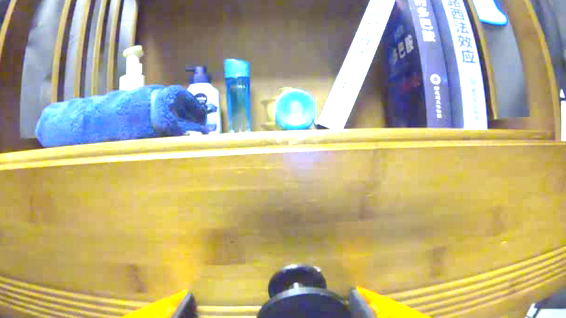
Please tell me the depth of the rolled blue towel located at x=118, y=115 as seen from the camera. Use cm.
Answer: 24.7
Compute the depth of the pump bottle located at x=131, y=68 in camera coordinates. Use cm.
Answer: 44.0
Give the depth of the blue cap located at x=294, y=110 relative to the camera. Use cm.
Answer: 22.7
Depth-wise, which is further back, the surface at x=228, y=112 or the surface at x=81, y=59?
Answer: surface at x=228, y=112
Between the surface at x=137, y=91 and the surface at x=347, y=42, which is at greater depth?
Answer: surface at x=347, y=42
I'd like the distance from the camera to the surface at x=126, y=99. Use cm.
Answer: 25.2
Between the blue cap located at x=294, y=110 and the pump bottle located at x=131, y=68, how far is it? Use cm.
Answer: 35.6
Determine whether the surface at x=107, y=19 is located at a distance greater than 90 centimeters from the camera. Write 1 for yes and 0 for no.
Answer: 0
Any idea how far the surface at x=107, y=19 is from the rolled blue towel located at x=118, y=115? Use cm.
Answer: 30.6
